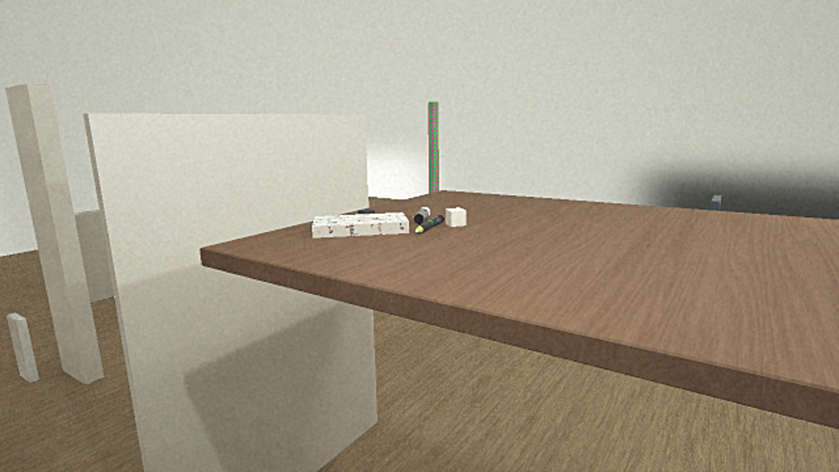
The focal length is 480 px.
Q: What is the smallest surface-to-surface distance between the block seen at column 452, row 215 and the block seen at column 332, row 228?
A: 0.076 meters
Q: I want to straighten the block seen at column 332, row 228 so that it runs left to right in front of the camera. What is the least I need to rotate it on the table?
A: 9 degrees
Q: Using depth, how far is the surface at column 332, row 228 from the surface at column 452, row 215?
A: 0.214 meters
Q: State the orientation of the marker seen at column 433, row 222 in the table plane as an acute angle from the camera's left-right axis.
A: 67 degrees
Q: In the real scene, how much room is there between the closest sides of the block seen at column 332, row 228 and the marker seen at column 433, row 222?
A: 0.012 meters
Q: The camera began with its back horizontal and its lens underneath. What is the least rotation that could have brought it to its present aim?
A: 77 degrees
